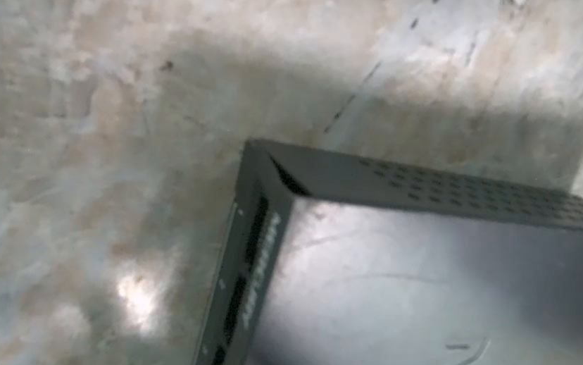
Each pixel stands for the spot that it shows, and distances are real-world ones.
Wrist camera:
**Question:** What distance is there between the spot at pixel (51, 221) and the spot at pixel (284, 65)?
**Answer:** 2 in

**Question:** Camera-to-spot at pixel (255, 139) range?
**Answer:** 3 in

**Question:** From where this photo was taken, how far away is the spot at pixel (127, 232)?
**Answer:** 3 in

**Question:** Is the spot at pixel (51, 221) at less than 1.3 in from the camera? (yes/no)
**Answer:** no

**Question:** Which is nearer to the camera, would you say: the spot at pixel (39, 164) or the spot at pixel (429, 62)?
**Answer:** the spot at pixel (39, 164)

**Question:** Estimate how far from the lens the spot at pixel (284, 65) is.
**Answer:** 3 in

